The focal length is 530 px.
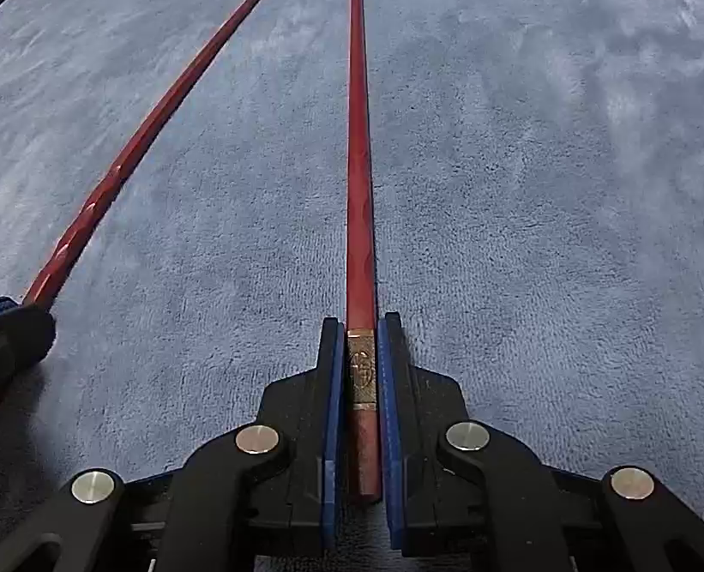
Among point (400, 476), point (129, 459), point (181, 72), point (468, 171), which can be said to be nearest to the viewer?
point (400, 476)

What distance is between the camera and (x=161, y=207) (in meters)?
0.167

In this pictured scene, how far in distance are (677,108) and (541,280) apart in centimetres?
8.2

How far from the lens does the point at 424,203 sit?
145mm

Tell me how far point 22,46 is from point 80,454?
30.5 cm

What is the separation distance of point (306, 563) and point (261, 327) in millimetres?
61

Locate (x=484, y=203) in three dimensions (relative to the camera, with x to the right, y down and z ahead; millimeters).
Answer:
(36, -22, 141)

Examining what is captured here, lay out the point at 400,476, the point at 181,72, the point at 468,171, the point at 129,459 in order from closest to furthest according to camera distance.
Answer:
the point at 400,476, the point at 129,459, the point at 468,171, the point at 181,72

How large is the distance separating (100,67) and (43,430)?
0.188 metres

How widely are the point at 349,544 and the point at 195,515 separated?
0.049 metres

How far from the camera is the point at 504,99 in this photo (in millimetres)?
160

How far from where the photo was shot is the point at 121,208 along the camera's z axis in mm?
171

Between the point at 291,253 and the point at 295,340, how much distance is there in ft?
0.088

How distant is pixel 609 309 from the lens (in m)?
0.117

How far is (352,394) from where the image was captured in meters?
0.116

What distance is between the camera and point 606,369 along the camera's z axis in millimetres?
110

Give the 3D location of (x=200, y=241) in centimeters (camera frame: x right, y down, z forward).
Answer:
(-4.6, -1.3, 15.6)

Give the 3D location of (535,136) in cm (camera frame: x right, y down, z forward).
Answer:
(5.6, -4.4, 14.9)

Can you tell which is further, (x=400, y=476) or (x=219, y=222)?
(x=219, y=222)

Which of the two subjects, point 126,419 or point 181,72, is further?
point 181,72

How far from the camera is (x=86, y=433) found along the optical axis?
0.421 feet

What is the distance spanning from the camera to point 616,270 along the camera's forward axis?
12.1cm

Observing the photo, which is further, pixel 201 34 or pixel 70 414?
pixel 201 34
